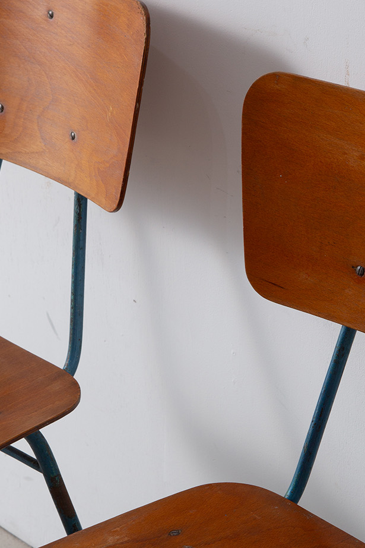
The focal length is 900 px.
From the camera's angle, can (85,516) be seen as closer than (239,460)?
No

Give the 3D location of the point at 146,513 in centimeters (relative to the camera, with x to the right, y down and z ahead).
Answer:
(-4, 25, 93)

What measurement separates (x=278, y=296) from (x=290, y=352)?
5.8 inches

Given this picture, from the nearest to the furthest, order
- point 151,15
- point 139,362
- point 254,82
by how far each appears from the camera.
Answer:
point 254,82 → point 151,15 → point 139,362

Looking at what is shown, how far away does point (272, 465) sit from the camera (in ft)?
3.88

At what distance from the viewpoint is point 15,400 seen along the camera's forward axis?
1.04m

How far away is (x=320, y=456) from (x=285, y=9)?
1.76ft

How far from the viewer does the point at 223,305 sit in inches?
45.5

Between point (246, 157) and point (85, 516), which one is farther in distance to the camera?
point (85, 516)

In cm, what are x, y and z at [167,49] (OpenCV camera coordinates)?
(-2, -27, 109)

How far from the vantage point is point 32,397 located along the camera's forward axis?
1.04m

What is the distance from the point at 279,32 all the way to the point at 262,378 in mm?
428

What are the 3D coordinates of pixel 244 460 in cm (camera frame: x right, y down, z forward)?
(8, 25, 122)

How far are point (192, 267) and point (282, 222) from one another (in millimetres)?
250

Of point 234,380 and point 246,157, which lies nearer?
point 246,157

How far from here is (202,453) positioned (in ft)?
4.18

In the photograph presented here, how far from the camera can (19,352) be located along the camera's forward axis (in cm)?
114

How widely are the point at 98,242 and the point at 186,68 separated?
310 millimetres

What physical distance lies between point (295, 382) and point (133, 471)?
15.5 inches

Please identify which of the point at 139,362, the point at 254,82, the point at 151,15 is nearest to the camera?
the point at 254,82

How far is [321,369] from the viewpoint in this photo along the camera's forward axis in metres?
1.08

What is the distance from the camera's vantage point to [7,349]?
1.15m

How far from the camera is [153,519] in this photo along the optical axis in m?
0.92
